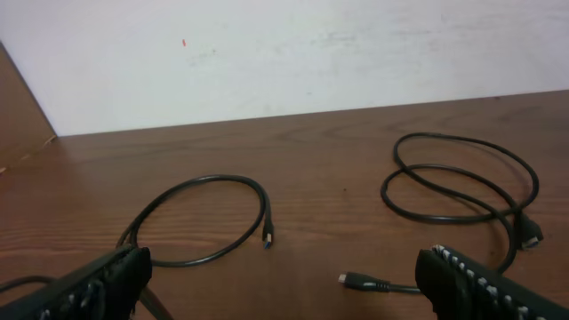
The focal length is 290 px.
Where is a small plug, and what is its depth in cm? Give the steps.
Pixel: (358, 281)
Edges: (339, 277), (390, 288)
Span in the image = √((390 - 339)² + (288 - 277)²) = 52 px
True span ≈ 4.6 cm
Distance from the camera = focal length · true span / span in the image = 290 · 4.6 / 52 = 25.7 cm
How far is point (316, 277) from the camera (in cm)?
28.3
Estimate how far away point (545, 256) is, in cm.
27.5
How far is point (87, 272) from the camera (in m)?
0.070
